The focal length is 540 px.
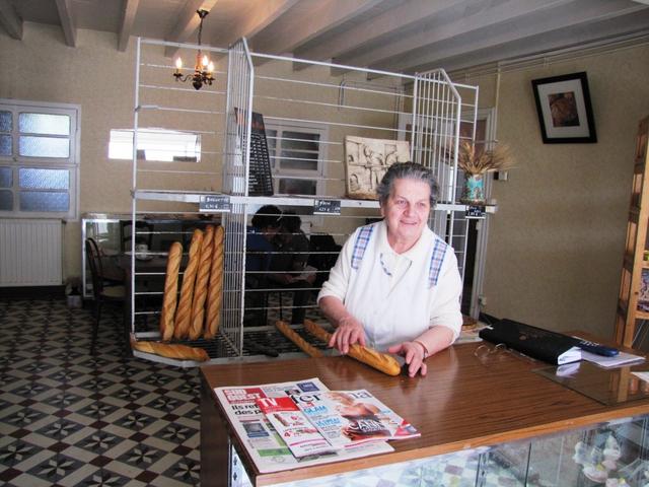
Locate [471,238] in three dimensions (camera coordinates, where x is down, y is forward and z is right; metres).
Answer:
(-0.05, 6.37, 1.74)

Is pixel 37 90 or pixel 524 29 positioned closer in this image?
pixel 524 29

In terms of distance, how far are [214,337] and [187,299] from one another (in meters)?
0.26

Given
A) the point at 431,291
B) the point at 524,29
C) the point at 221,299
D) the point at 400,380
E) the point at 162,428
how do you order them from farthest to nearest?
1. the point at 524,29
2. the point at 162,428
3. the point at 221,299
4. the point at 431,291
5. the point at 400,380

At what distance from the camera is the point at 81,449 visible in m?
2.85

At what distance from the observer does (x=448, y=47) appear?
17.2 feet

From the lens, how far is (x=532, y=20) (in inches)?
167

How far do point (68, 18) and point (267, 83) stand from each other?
254 centimetres

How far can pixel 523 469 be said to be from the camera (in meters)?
1.34

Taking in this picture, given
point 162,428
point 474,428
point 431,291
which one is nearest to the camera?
point 474,428

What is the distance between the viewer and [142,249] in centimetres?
483

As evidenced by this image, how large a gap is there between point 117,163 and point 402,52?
3.46 m

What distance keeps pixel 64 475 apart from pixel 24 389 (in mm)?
1228

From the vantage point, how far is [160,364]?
13.8 ft

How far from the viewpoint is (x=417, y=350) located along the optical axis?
5.08 ft

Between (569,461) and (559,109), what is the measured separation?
13.5ft

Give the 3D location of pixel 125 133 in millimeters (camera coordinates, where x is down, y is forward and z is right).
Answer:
(-1278, 6242, -2314)

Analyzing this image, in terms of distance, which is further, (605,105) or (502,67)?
(502,67)

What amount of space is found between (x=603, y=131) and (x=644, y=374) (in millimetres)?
3463

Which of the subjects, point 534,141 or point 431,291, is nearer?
point 431,291

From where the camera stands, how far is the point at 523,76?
5273 mm

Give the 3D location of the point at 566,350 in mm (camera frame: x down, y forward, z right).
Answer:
(336, 1688, 759)

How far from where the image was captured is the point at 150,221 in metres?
5.77
